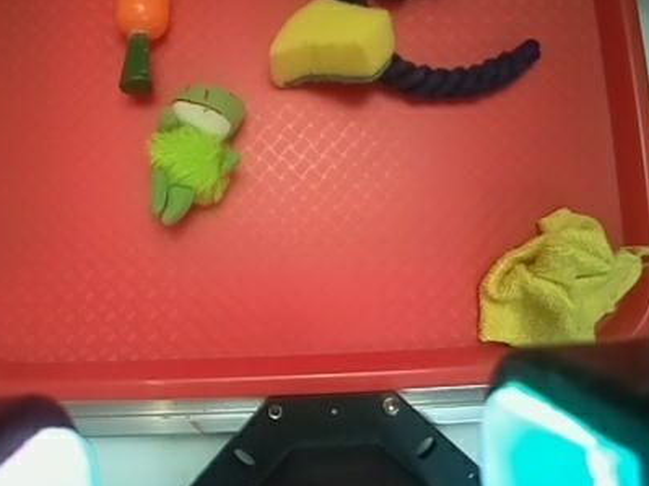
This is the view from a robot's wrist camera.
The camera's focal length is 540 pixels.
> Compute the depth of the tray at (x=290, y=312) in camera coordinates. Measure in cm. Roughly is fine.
31 centimetres
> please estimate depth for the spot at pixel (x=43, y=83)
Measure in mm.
307 millimetres
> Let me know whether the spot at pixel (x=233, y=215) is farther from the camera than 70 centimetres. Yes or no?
no
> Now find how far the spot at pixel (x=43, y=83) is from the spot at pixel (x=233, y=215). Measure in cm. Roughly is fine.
14 centimetres
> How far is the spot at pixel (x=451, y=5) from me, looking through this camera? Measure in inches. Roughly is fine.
13 inches
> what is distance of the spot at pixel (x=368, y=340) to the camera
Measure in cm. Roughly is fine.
31 centimetres
